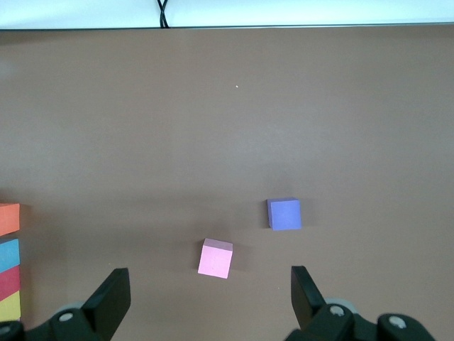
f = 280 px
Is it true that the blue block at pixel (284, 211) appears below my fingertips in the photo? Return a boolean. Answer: False.
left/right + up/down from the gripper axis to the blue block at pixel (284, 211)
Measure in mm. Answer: The gripper should go 130 mm right and 68 mm down.
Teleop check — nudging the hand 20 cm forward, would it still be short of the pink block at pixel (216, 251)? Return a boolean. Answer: True
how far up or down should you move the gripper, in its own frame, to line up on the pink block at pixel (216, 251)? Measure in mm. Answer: It's 154 mm down.
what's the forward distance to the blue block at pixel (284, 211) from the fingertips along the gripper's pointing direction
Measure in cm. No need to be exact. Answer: 39 cm in the pointing direction.
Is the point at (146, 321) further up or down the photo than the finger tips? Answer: The point at (146, 321) is further down in the photo.
